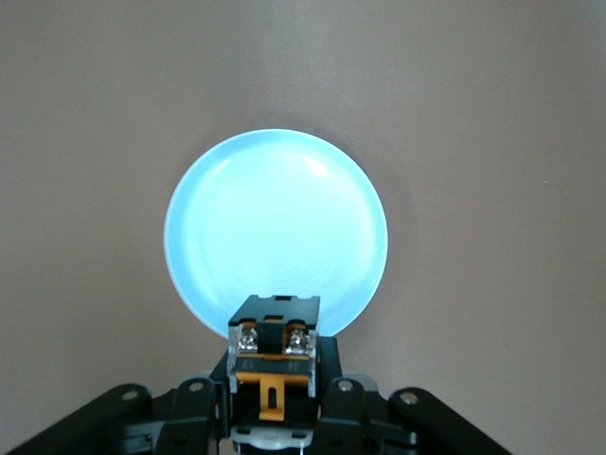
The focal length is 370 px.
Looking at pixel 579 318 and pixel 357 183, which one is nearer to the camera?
pixel 357 183

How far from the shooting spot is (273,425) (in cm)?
11.7

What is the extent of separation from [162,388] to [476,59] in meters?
0.404

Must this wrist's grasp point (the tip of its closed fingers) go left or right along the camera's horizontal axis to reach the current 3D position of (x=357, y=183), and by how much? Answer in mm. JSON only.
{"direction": "right", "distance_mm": 53}

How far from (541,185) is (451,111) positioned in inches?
4.00

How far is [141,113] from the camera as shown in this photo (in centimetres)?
31.4

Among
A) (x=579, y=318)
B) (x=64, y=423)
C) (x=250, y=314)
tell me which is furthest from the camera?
(x=579, y=318)

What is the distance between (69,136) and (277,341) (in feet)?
0.995

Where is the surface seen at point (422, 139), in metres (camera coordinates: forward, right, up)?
(0.312, 0.100, 0.078)

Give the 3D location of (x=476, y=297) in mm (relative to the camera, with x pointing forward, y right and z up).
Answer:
(328, 153, -59)

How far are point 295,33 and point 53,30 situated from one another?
20.4 cm

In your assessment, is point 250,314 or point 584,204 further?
point 584,204

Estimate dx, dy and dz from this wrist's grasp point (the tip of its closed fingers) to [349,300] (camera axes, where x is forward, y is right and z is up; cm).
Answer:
(15.4, 4.8, 0.2)

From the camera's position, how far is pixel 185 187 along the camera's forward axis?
306mm

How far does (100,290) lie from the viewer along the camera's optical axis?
1.092 feet

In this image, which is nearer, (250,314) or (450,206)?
(250,314)

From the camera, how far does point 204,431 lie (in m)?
0.088

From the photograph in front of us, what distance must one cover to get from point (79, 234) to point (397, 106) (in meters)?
0.302

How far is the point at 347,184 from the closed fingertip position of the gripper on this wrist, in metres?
0.183

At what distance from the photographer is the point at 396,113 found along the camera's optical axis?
0.310m

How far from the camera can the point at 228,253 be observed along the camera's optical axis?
0.322 meters

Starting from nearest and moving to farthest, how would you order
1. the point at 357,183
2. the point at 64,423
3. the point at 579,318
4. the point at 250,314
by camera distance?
the point at 64,423
the point at 250,314
the point at 357,183
the point at 579,318

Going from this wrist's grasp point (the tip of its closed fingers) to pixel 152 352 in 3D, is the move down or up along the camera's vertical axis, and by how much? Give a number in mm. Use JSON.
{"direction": "down", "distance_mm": 50}

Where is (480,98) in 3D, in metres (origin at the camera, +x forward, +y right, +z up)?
(0.307, 0.147, 0.112)

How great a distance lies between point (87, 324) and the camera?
1.106ft

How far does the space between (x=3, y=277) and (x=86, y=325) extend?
8.7 centimetres

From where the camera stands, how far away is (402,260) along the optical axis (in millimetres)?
325
